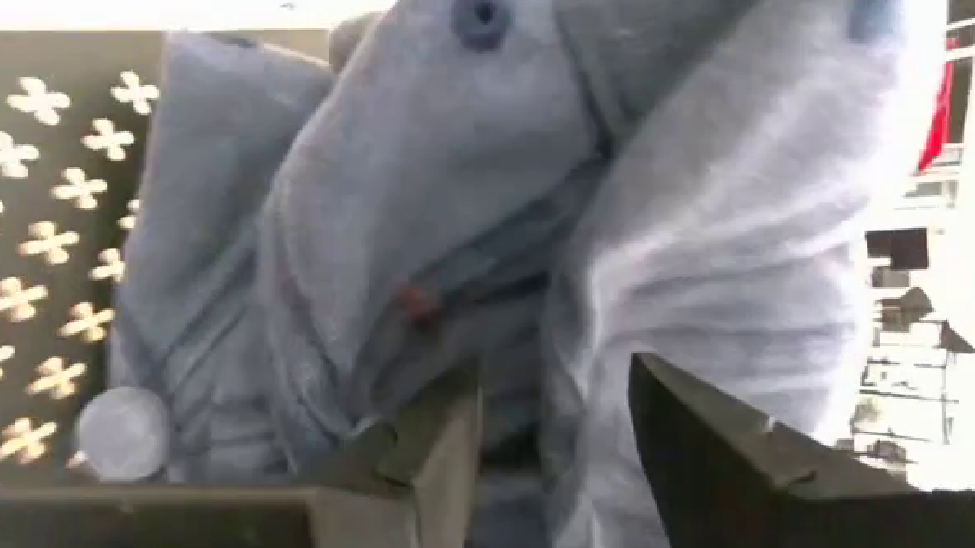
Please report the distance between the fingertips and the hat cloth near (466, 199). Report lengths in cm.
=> The hat cloth near (466, 199) is 4.0 cm away.
